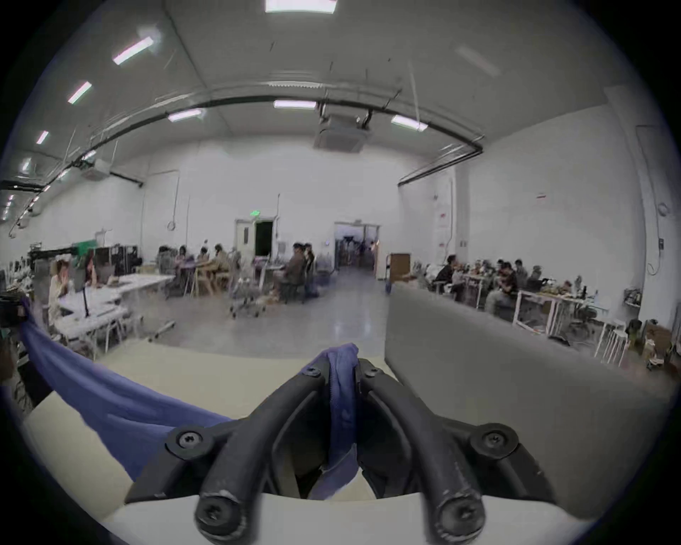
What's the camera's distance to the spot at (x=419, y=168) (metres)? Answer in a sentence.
In this image, the depth of the spot at (x=419, y=168) is roughly 7.4 m.
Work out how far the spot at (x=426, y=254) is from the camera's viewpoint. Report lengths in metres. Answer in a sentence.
The distance from the camera to the spot at (x=426, y=254) is 8.0 m.
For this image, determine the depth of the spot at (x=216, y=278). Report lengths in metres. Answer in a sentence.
From the look of it, the spot at (x=216, y=278) is 4.6 m from the camera.
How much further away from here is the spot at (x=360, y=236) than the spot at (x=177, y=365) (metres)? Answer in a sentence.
From the viewpoint, the spot at (x=360, y=236) is farther than the spot at (x=177, y=365) by approximately 6.5 m.
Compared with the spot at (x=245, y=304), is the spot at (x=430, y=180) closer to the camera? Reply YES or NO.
NO
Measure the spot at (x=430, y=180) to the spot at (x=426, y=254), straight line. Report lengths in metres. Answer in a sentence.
Measured in 3D, the distance from the spot at (x=430, y=180) to the spot at (x=426, y=254) is 3.2 m.
